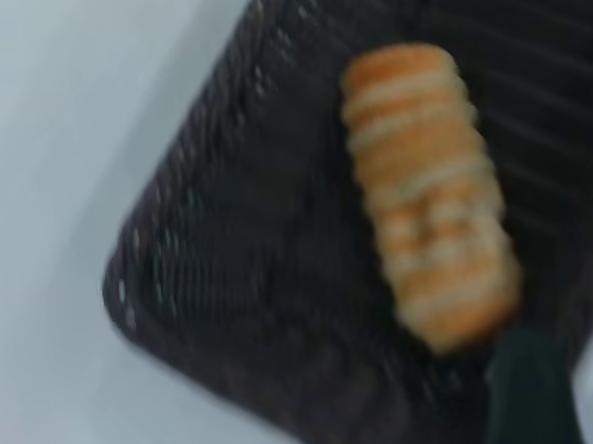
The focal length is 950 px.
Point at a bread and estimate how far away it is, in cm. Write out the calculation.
Pixel: (429, 198)
Opposite edges: (388, 47), (474, 341)
Size in the image = √((474 - 388)² + (341 - 47)²) = 306 px
True size ≈ 15.2 cm
Distance from the camera = focal length · true size / size in the image = 950 · 15.2 / 306 = 47.2 cm
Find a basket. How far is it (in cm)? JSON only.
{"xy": [257, 231], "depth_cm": 49.0}
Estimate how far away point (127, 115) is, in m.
0.54
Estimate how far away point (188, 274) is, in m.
0.45
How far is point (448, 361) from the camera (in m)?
0.46
